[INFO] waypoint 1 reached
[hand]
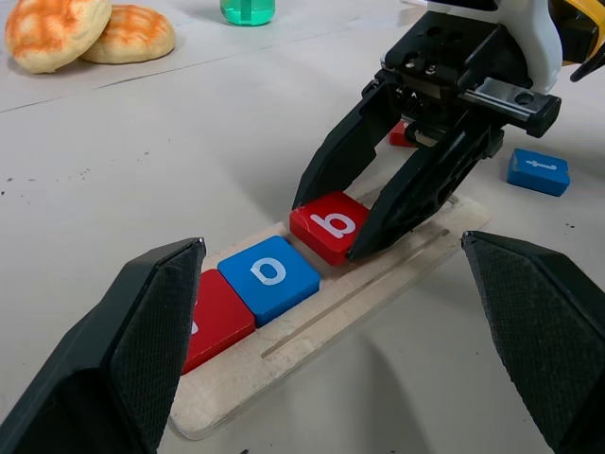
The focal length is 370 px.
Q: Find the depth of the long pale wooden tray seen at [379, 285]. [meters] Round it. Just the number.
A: 0.16
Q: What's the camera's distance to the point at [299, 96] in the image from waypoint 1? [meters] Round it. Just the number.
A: 0.30
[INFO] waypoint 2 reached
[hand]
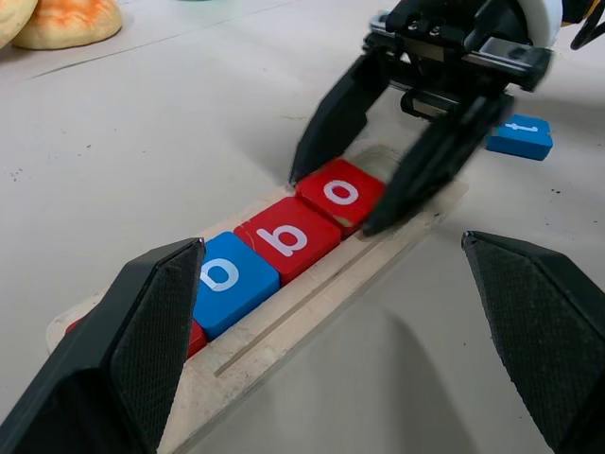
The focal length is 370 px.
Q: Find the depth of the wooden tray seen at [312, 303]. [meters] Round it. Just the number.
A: 0.13
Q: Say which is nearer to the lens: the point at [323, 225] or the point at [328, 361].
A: point at [328, 361]
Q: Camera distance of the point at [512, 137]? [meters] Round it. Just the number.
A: 0.20
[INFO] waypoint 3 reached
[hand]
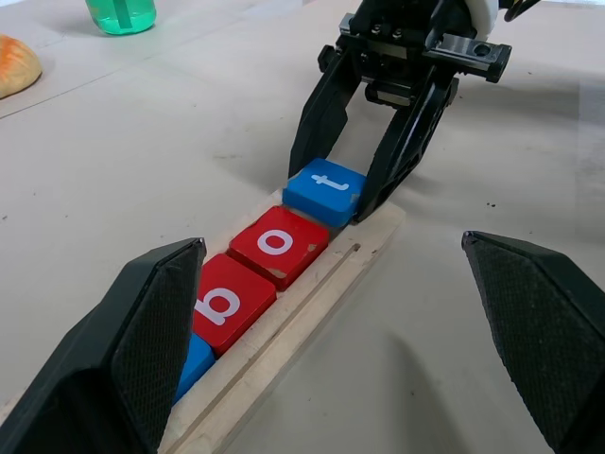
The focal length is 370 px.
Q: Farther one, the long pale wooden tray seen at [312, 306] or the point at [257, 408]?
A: long pale wooden tray seen at [312, 306]
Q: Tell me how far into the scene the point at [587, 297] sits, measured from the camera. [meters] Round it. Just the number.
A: 0.06
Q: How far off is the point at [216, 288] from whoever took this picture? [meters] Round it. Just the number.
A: 0.14
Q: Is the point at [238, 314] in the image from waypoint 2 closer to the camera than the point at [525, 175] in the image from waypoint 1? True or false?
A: True
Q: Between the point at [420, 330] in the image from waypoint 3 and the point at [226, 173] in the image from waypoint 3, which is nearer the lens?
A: point at [420, 330] in the image from waypoint 3
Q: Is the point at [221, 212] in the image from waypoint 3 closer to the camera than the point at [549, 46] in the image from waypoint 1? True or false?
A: False
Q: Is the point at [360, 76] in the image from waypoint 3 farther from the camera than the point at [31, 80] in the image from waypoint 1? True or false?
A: False
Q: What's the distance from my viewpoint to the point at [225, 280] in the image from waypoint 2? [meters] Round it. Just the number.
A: 0.13
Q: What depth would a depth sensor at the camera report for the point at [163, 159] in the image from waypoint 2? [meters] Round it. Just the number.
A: 0.20
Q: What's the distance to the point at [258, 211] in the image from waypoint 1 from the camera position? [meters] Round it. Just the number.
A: 0.19
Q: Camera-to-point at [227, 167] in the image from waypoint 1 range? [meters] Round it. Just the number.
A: 0.22
